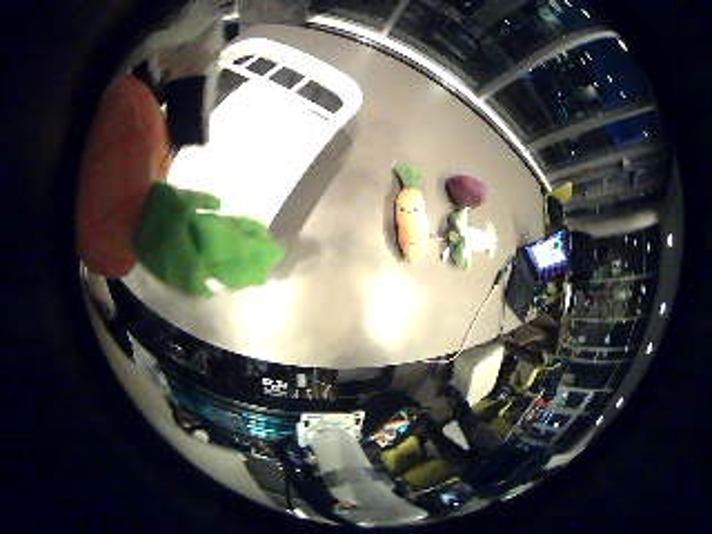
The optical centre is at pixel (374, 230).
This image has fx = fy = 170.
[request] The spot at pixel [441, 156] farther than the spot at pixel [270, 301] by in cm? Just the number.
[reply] 21.8
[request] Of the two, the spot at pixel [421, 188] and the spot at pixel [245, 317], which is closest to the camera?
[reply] spot at pixel [245, 317]
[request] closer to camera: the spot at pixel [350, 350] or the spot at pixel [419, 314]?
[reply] spot at pixel [350, 350]
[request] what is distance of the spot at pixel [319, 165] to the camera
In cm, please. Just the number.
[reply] 32.4
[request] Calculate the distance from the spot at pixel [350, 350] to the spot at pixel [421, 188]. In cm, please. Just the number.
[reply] 41.9
